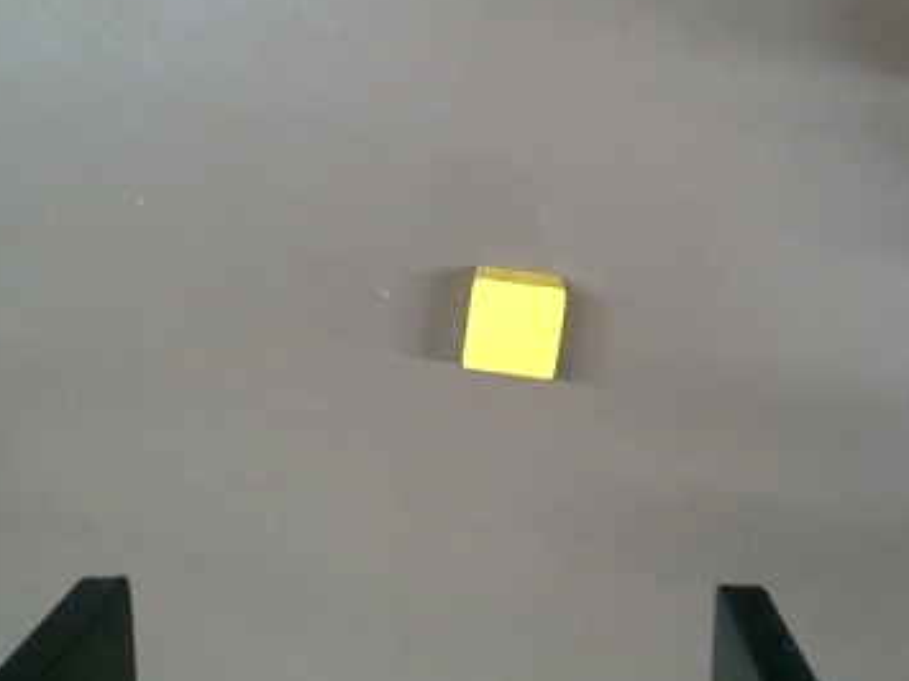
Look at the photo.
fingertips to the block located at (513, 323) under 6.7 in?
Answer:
no
